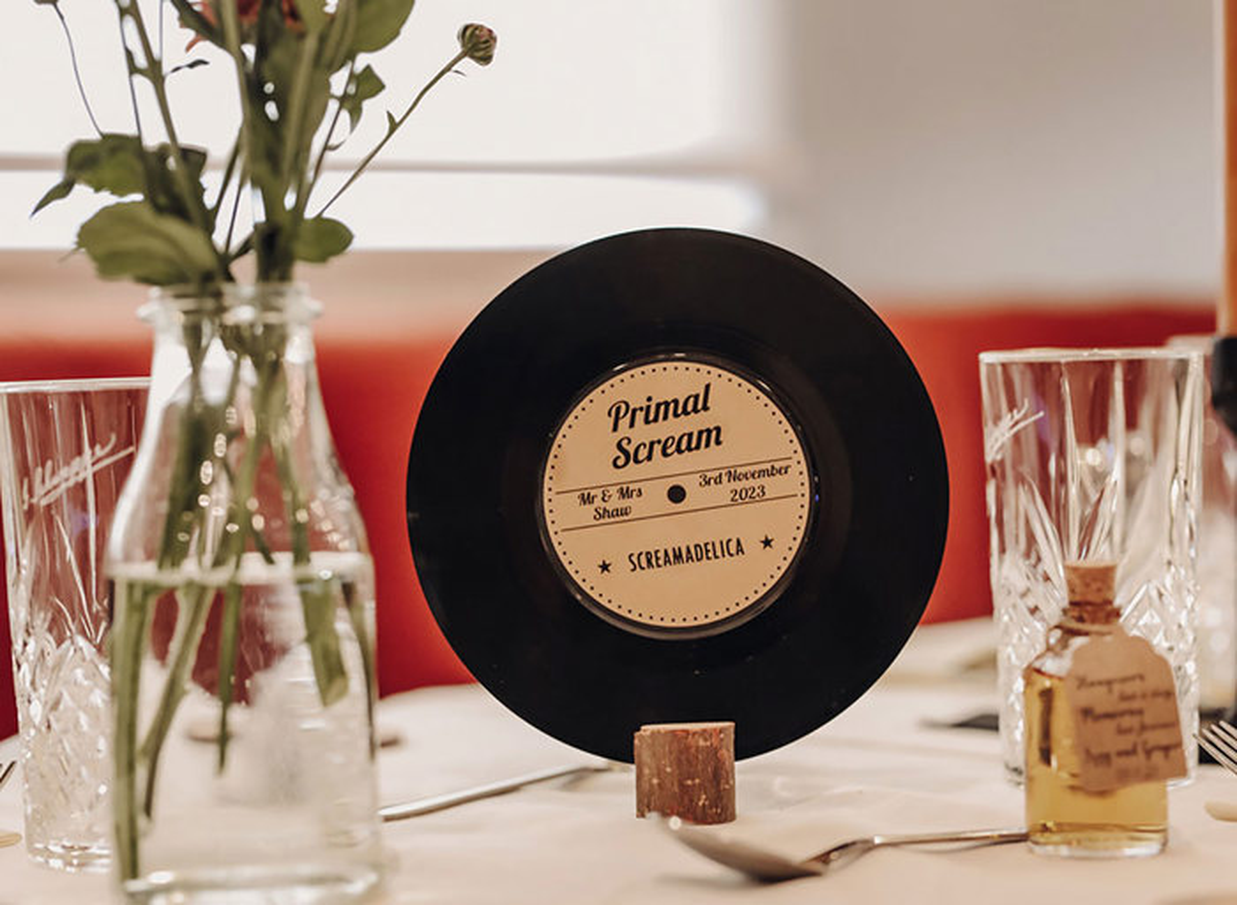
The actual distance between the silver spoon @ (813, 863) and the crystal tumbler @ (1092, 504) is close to 17.2 cm.
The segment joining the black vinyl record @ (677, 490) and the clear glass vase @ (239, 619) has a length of 19.3 cm.
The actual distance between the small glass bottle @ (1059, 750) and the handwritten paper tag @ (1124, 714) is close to 2.5 cm.
